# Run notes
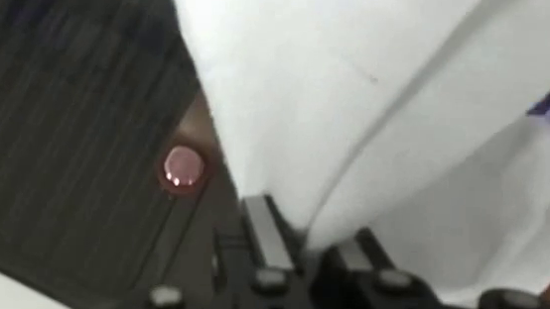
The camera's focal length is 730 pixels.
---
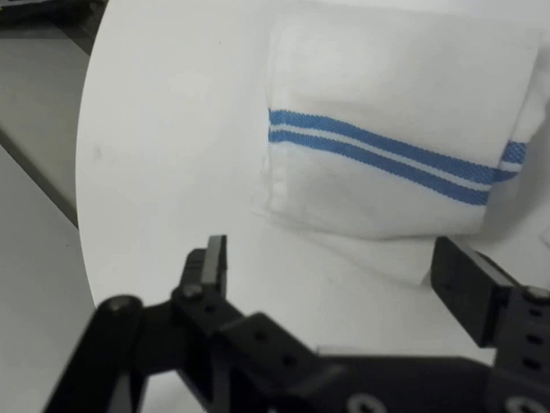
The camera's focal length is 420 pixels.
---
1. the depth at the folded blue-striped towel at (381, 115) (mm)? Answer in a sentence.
Its depth is about 243 mm.
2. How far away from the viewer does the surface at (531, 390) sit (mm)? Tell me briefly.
Depth: 79 mm.
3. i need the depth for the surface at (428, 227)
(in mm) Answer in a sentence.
The depth is 258 mm.
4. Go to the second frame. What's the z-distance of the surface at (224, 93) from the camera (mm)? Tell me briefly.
About 387 mm.
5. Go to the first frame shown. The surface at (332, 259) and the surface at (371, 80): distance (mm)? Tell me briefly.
Just about 37 mm.
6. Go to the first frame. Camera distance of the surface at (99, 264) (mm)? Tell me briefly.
Close to 264 mm.
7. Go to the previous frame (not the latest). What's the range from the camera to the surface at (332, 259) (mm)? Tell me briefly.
Somewhere near 151 mm.
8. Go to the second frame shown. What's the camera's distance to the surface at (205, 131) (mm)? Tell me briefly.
410 mm from the camera.
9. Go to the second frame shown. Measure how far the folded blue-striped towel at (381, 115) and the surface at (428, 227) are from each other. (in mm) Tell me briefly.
approx 73 mm
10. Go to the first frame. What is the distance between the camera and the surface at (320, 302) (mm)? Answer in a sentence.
I'd estimate 153 mm.
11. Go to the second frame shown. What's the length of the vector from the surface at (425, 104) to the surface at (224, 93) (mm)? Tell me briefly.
approx 210 mm
